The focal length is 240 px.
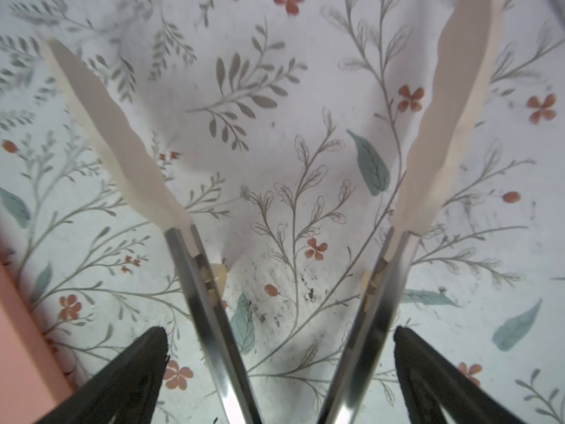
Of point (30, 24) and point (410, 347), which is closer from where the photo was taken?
point (410, 347)

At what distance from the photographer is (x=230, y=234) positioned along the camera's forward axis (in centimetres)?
13.3

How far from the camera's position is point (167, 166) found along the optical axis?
133 mm

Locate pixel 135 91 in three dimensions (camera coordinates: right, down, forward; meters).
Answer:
(-0.083, -0.063, 0.131)

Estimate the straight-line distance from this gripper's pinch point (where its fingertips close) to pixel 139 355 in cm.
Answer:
4.9

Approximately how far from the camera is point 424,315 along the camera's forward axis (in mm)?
129

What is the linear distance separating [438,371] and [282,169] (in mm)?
98

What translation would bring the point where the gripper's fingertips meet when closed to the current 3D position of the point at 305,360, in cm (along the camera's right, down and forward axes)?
(1.5, 3.0, 4.0)

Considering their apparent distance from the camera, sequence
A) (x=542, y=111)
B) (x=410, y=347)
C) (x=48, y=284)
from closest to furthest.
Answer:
(x=410, y=347), (x=542, y=111), (x=48, y=284)

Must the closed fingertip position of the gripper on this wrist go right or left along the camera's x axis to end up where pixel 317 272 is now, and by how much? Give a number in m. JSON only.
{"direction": "right", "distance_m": 0.021}

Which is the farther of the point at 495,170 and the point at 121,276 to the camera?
the point at 121,276

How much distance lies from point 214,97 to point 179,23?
0.041 metres

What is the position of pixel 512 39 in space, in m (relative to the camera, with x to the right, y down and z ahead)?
(0.112, -0.079, 0.114)

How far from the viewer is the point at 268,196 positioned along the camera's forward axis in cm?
13.0

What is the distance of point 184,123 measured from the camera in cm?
13.0

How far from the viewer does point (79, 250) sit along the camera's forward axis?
141 mm

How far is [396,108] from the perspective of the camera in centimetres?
12.1

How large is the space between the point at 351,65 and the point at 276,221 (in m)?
0.086

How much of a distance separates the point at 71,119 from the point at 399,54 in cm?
18.4

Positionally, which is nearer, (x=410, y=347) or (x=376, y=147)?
(x=410, y=347)

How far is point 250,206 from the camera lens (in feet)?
0.430

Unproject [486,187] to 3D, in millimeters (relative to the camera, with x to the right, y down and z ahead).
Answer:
(104, -12, 120)

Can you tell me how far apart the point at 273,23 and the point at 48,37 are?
13.0 cm

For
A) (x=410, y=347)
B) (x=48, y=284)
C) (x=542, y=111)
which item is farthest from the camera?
(x=48, y=284)

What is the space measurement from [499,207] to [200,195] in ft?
0.515

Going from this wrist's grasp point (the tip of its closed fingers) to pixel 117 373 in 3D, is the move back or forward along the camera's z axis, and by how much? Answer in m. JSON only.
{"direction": "back", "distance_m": 0.027}

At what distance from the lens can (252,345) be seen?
5.42 inches
